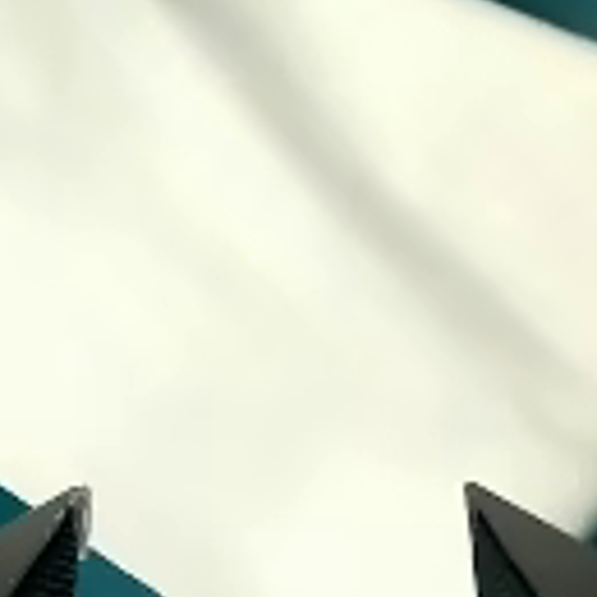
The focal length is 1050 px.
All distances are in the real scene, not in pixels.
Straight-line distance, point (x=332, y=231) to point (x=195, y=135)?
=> Roughly 5.1 cm
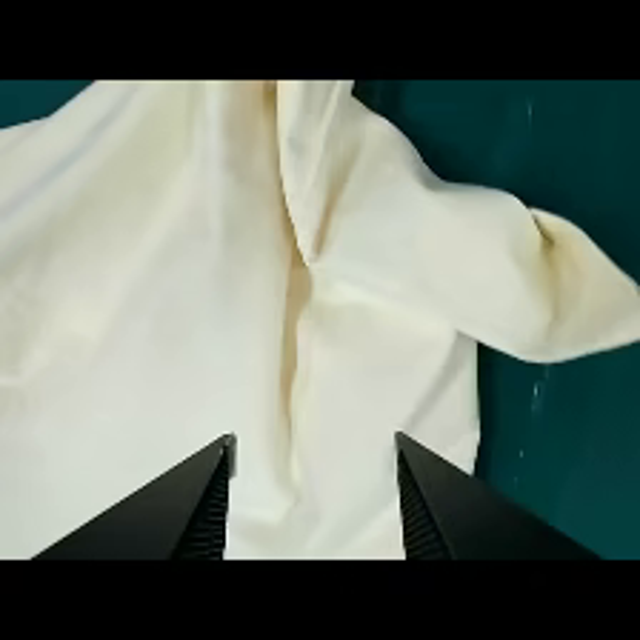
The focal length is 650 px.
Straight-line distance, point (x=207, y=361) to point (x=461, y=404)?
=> Roughly 13.1 cm
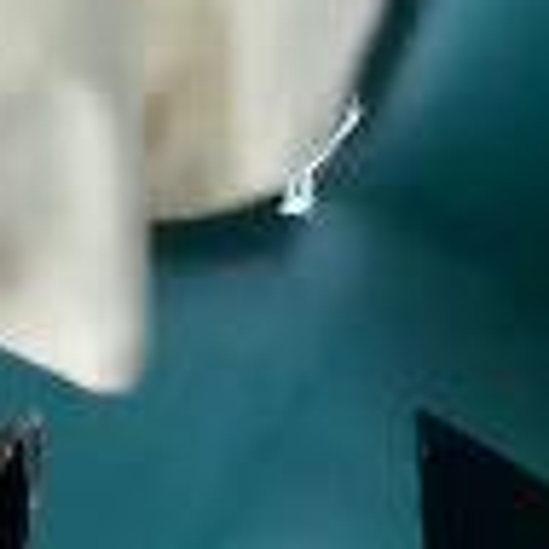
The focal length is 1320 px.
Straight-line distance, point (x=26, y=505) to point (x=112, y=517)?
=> Roughly 7.0 cm
